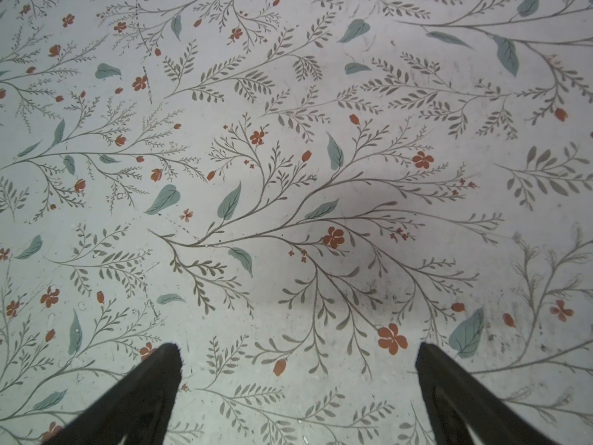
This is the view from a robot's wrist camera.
Prompt: Could you estimate how far the spot at pixel (151, 243) is from the camera? Roughly is fine.
Response: 214 millimeters

Prompt: Could you estimate how far the table at (293, 115) is from the camera? Roughly is fine.
Response: 220 millimeters

Prompt: Could you estimate how far the spot at pixel (172, 161) is from the camera? Roughly is fine.
Response: 228 millimeters

Prompt: Could you estimate how far the spot at pixel (69, 141) is from the camera? Roughly is fine.
Response: 250 millimeters

